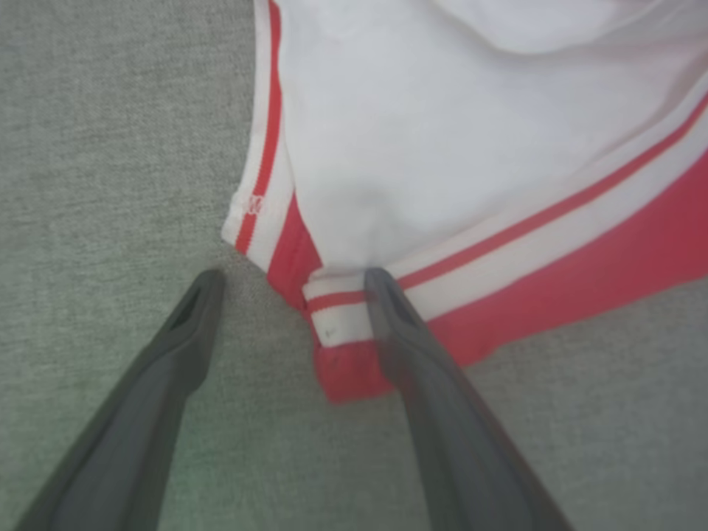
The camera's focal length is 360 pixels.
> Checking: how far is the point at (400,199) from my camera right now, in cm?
10.1cm
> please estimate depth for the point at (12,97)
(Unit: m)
0.093m
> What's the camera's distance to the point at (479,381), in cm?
10.8cm
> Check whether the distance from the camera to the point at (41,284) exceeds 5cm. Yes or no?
yes
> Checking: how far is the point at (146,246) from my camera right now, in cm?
9.5cm
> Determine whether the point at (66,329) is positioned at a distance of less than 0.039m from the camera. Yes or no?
no
